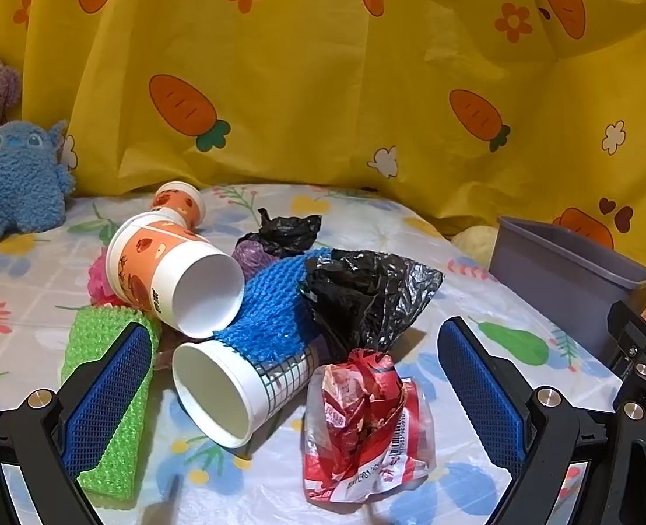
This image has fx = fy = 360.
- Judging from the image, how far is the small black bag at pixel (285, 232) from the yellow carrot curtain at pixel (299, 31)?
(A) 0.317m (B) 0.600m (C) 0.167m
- A
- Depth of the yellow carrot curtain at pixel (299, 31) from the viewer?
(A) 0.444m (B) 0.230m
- A
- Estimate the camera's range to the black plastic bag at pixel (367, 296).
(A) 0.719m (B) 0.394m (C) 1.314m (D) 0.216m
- D
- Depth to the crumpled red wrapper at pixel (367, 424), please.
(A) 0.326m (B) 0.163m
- B
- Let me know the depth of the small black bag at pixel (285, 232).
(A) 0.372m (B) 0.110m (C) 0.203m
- A
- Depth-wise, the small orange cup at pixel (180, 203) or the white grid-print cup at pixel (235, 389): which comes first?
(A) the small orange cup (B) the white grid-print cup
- B
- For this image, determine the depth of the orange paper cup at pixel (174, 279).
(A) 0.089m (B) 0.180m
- B
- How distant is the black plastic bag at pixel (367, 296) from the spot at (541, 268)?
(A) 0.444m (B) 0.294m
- B
